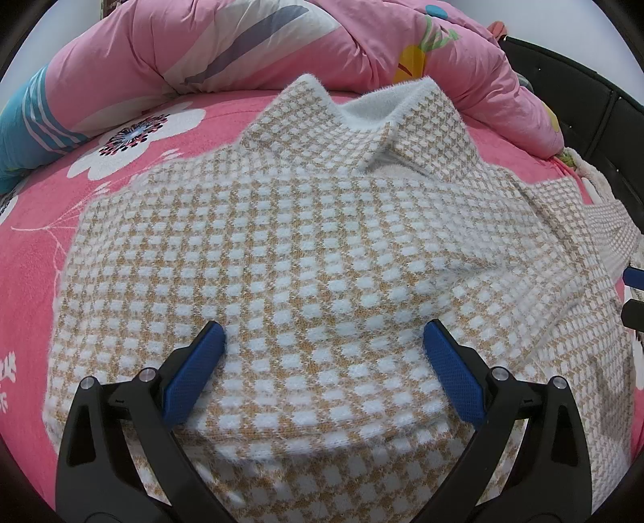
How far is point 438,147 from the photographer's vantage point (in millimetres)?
213

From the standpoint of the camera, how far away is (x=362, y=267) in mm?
119

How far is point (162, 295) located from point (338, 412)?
9.6 centimetres

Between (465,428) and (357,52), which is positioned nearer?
(465,428)

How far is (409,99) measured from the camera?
21.3cm

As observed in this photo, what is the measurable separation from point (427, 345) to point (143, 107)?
54.5cm

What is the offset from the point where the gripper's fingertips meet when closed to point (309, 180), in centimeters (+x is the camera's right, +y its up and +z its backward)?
(-0.9, 8.4, -2.5)

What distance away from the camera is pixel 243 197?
144mm

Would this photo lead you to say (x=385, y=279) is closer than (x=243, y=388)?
No

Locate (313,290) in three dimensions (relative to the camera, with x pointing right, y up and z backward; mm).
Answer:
(-5, -16, -113)

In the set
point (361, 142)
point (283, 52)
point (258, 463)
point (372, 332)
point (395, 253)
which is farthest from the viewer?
point (283, 52)

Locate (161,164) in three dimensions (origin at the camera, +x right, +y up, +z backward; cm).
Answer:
(-14.1, 7.9, -17.0)

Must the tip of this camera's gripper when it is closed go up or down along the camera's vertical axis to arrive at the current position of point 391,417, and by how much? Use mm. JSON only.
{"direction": "down", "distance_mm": 29}

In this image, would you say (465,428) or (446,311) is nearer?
(465,428)

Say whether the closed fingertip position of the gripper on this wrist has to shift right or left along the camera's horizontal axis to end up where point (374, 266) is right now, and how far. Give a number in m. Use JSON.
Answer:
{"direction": "right", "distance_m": 0.025}

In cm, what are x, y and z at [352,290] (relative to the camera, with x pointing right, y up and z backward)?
(1.3, -1.6, -11.2)

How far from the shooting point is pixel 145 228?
0.121 meters

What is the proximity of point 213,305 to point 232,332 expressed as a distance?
16 mm

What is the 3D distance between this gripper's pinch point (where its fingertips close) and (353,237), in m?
0.048

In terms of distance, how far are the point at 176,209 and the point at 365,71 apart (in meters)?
0.368

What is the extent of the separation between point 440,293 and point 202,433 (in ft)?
0.408

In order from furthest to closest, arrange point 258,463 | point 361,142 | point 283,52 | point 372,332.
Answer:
point 283,52 → point 361,142 → point 372,332 → point 258,463

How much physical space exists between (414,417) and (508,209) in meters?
0.186

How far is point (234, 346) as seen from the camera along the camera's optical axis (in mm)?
96

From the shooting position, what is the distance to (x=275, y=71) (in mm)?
320

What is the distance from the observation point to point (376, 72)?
0.320 meters

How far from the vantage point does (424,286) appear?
0.112 metres
